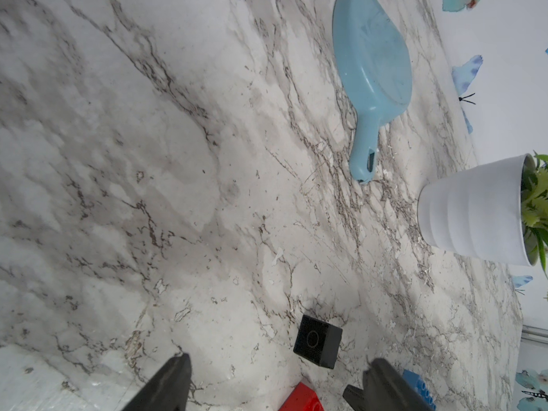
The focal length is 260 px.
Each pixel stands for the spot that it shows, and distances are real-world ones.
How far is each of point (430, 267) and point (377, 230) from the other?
0.15m

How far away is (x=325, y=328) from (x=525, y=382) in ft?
3.00

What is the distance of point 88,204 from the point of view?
0.15 meters

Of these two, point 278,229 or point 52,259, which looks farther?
point 278,229

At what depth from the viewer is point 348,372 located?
0.27m

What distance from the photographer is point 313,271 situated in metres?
0.25

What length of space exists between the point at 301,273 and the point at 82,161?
182 millimetres

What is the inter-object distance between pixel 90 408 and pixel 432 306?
1.434 ft

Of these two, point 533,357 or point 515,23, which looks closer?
point 515,23

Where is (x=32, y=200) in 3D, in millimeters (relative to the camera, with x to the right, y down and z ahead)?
(-123, -2, 135)

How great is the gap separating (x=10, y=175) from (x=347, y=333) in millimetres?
291

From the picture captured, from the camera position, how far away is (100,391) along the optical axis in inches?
5.72

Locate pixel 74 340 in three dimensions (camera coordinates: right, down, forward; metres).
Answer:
(-0.109, 0.069, 0.140)

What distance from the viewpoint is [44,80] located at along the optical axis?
142 millimetres

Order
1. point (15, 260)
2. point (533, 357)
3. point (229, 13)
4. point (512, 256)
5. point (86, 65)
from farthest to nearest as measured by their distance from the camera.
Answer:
point (533, 357)
point (512, 256)
point (229, 13)
point (86, 65)
point (15, 260)

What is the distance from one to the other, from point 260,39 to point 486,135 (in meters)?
0.52

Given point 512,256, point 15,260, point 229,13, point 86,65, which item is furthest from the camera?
point 512,256

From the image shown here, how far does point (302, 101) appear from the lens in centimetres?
25.6

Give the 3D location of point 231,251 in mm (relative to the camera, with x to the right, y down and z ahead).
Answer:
(-32, 34, 200)

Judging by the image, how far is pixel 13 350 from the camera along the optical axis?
126mm

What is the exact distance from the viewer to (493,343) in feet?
1.92

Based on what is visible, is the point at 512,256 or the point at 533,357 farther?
the point at 533,357

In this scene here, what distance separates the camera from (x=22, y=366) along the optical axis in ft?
0.42
